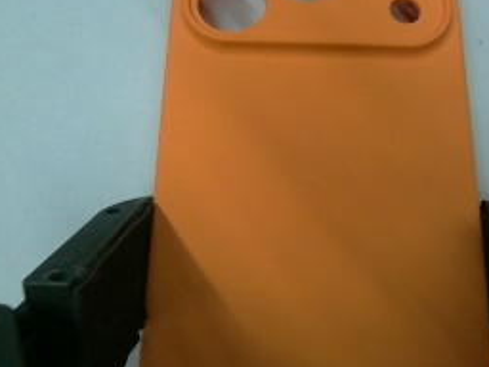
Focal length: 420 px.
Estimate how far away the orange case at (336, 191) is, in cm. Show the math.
Actual size ≈ 6.5 cm
Edges: (155, 191), (476, 191)
Size in pixels = 476 - 155 = 321 px
Distance from the camera = focal length * actual size / size in pixels = 420 * 6.5 / 321 = 8.5 cm
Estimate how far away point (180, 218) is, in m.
0.08
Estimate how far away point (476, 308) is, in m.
0.08
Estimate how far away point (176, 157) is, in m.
0.09
